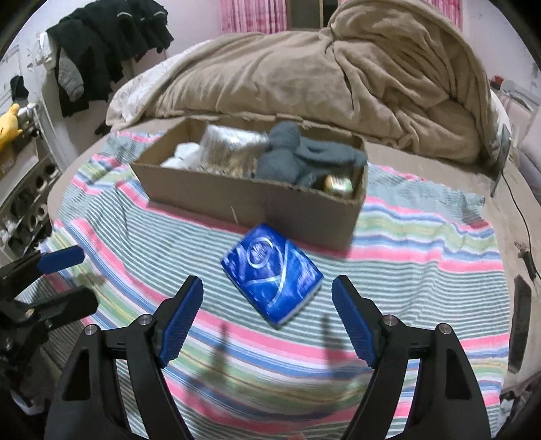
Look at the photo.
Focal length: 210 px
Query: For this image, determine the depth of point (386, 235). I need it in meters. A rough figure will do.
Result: Depth: 0.19 m.
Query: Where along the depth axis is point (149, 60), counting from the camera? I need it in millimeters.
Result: About 1198 mm.
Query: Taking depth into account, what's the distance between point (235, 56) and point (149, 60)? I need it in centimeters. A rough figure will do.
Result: Approximately 152 cm.
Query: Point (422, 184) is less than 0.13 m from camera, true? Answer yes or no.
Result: No
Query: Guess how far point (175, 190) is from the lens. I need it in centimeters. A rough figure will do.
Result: Roughly 21 cm from the viewpoint.
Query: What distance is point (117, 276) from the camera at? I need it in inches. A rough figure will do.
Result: I'd say 7 in.
